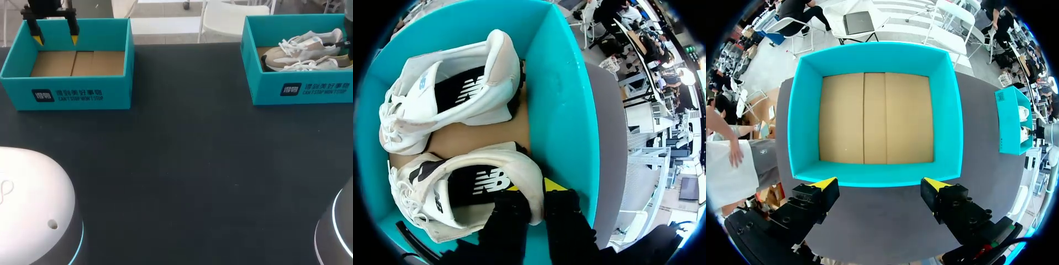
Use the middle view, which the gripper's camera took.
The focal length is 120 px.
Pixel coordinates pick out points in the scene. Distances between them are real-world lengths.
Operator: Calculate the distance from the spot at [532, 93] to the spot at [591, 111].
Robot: 4.6 inches
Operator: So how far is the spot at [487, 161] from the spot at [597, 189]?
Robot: 3.4 inches
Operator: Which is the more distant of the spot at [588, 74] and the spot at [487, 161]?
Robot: the spot at [588, 74]
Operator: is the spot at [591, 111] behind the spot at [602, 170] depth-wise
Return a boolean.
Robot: false
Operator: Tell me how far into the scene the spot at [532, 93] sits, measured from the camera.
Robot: 6.5 inches
